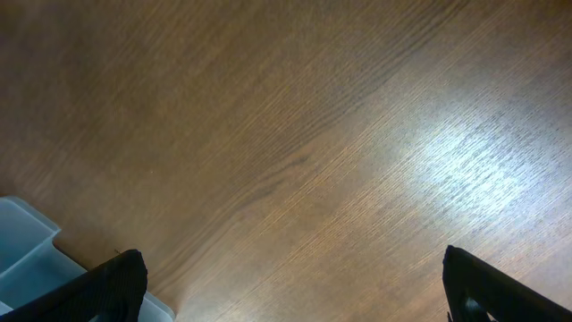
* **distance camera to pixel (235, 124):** 29.4 centimeters
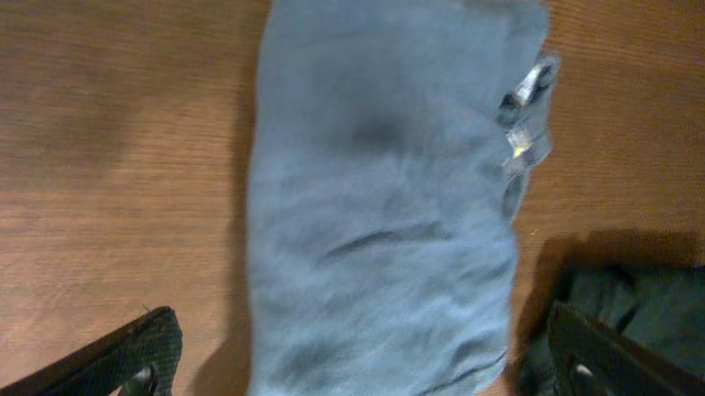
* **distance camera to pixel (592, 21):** 20.9 centimeters
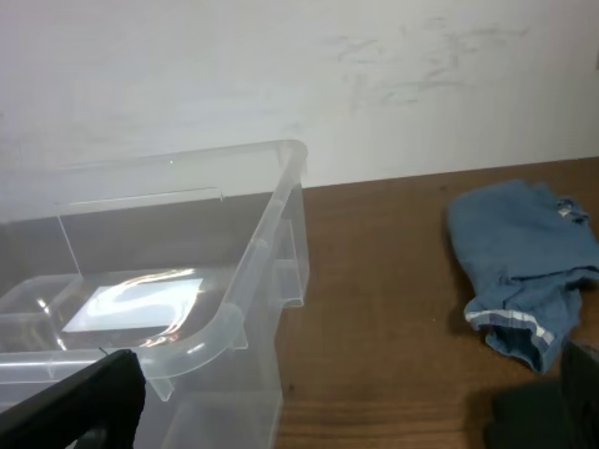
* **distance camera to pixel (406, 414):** 27.1 centimeters
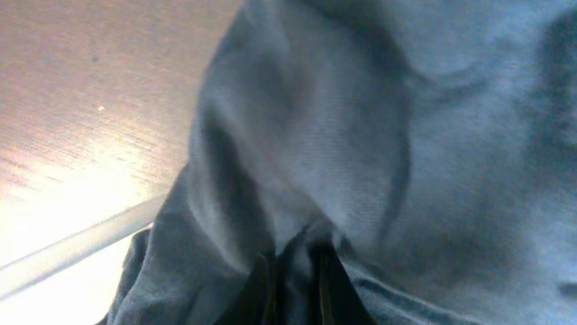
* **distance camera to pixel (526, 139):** 10.3 centimeters
